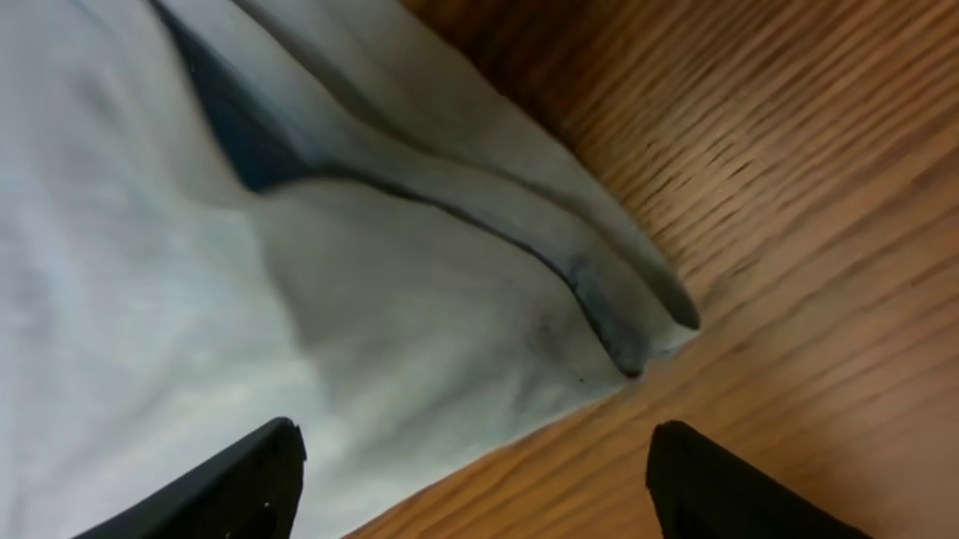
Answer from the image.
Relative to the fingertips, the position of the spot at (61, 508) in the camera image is lower.
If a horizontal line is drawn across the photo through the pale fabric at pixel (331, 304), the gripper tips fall below it.
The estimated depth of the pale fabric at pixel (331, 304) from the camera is 0.115 m.
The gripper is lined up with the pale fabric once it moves 0.034 m left and 0.015 m up.
